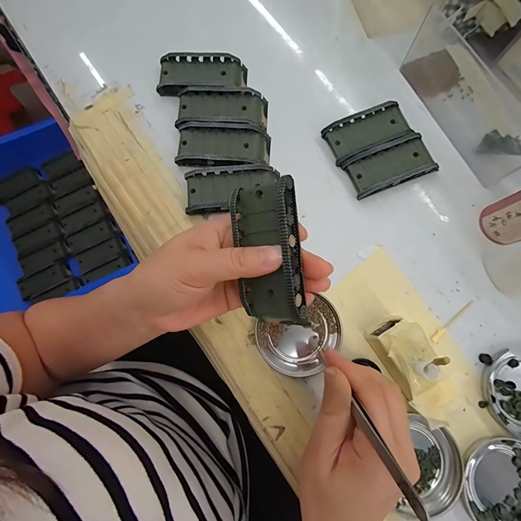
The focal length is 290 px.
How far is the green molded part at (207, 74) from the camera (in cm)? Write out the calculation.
Opposite edges: (160, 74), (247, 74)
Real size: about 9.9 cm
Size in the image = 247 - 160 = 87 px
Distance = focal length * real size / size in the image = 290 * 9.9 / 87 = 33.0 cm
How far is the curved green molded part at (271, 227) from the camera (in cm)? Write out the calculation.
Opposite edges: (269, 169), (285, 323)
Real size: about 10.5 cm
Size in the image = sqrt((285 - 269)^2 + (323 - 169)^2) = 155 px
Distance = focal length * real size / size in the image = 290 * 10.5 / 155 = 19.6 cm
